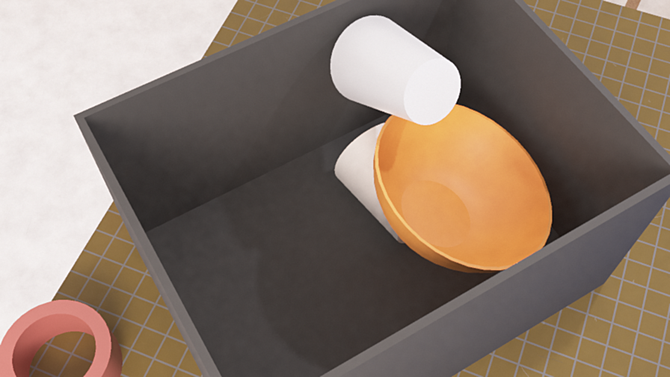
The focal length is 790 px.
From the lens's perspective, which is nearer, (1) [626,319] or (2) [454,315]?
(2) [454,315]

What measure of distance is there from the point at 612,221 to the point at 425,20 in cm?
30.3

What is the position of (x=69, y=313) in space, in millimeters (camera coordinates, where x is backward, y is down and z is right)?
(-751, 118, -251)

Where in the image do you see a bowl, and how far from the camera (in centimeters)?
[461,191], 79.2 centimeters

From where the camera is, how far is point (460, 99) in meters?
0.91

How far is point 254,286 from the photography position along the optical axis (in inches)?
32.07

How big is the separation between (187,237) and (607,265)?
425 millimetres

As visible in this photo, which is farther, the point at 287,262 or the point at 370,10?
the point at 287,262

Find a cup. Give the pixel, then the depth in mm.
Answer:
(393,72), 673 mm

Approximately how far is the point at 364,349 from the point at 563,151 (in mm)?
273

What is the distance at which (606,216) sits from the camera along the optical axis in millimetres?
613

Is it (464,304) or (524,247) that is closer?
(464,304)

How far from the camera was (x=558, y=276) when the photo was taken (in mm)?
674

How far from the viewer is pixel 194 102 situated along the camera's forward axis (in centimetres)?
71.8

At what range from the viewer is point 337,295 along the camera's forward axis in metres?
0.81

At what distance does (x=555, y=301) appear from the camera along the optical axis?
756 millimetres

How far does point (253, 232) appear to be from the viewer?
846mm

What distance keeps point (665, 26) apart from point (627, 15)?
48 millimetres

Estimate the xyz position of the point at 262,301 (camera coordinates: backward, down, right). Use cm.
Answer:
(-80.7, 11.5, -7.4)
